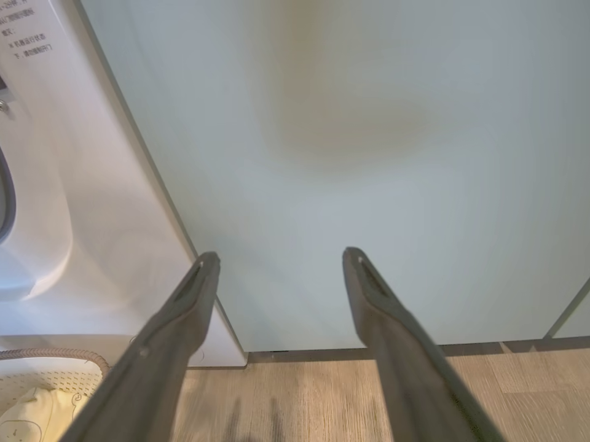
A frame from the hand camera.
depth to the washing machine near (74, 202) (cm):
25
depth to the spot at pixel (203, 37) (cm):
18
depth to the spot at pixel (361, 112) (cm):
21
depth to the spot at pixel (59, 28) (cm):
17
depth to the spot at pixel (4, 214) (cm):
29
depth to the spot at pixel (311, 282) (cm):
33
